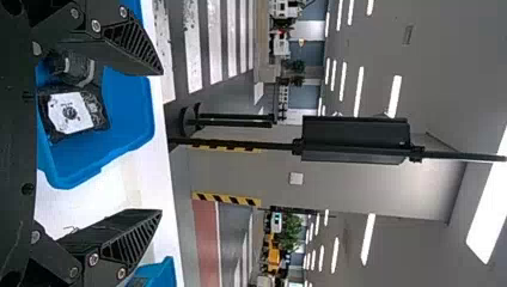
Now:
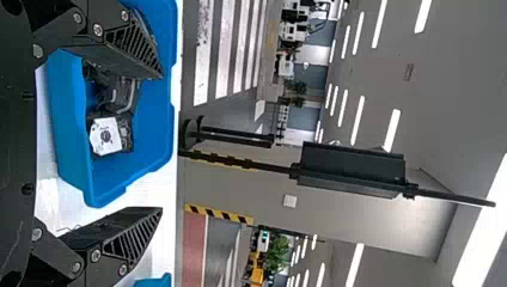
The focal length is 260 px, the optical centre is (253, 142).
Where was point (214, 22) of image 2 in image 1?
[200, 4]
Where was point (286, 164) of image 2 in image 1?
[288, 141]
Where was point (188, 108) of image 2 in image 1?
[183, 96]
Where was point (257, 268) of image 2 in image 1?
[273, 249]
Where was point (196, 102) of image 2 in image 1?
[191, 89]
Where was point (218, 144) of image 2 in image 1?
[218, 129]
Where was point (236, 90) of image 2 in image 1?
[231, 74]
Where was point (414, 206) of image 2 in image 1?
[421, 170]
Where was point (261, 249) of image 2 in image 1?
[275, 230]
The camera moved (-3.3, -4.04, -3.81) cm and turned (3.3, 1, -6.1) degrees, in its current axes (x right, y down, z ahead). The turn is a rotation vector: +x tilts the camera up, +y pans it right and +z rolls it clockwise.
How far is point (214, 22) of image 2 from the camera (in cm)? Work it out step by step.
Match in image 1: (200, 4)
Lens distortion: small
Corrected for the turn = (200, 4) rotated by (-3.3, -1, 6.1) degrees = (211, 17)
Parallax in y = 17 - 22 = -5 px, too small to triangulate
Depth ≈ 293.1 cm
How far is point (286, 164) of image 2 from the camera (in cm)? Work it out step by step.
Match in image 1: (288, 141)
Lens distortion: small
Corrected for the turn = (288, 141) rotated by (-3.3, -1, 6.1) degrees = (283, 159)
Parallax in y = 159 - 164 = -5 px, too small to triangulate
Depth ≈ 276.2 cm
